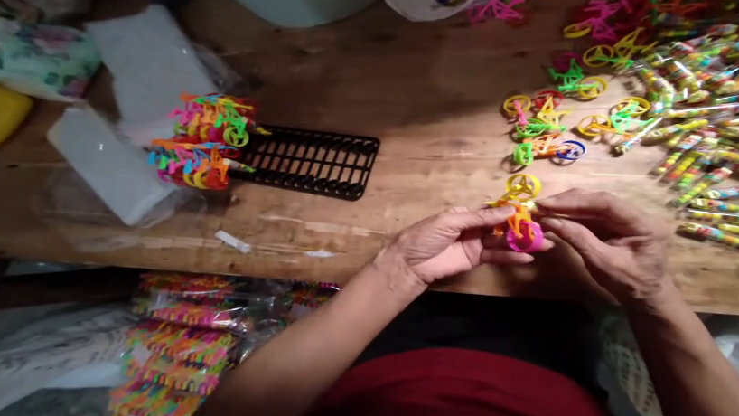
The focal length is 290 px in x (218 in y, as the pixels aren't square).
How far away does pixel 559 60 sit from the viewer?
0.295 m

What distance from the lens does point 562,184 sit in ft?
0.964

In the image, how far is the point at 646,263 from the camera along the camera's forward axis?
0.189m

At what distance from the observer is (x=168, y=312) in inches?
30.86

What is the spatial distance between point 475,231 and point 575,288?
139mm

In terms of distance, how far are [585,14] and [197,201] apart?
1.917ft

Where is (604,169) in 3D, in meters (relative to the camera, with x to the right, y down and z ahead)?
(0.255, -0.054, 0.283)

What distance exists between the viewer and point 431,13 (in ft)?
1.062

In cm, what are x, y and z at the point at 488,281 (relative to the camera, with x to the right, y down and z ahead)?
(12.6, 10.1, 30.6)

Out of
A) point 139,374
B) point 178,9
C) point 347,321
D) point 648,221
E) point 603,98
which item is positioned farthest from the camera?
point 139,374

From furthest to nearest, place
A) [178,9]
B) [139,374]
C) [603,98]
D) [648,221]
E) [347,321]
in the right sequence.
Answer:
[139,374], [178,9], [603,98], [347,321], [648,221]

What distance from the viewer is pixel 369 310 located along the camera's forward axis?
26.0cm

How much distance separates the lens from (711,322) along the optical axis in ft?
1.008

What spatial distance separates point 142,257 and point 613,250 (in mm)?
546

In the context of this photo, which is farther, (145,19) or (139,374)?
(139,374)

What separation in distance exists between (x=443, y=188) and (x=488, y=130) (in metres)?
0.106

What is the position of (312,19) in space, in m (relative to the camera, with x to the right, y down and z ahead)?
(-0.081, -0.354, 0.385)

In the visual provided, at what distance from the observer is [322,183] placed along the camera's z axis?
37.3cm

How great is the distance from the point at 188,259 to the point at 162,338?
53.1 centimetres

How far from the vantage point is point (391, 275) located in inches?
10.04

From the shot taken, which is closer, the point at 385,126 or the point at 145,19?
the point at 385,126

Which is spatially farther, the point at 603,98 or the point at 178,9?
the point at 178,9

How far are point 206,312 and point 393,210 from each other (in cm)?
63.0
